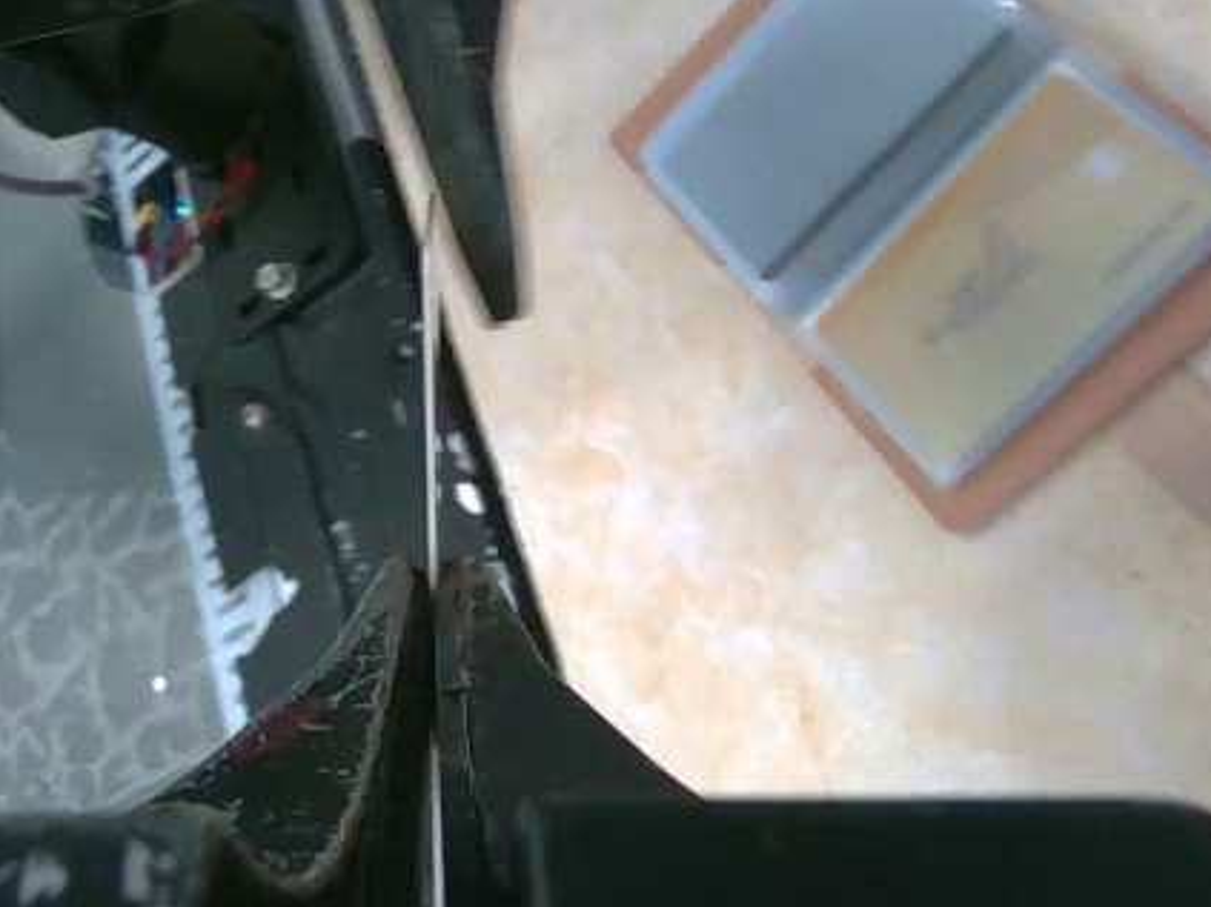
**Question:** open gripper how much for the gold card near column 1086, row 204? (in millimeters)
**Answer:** roughly 60 mm

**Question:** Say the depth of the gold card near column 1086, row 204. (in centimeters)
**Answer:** roughly 28.8 cm

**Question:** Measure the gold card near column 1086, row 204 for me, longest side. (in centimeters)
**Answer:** roughly 9.4 cm

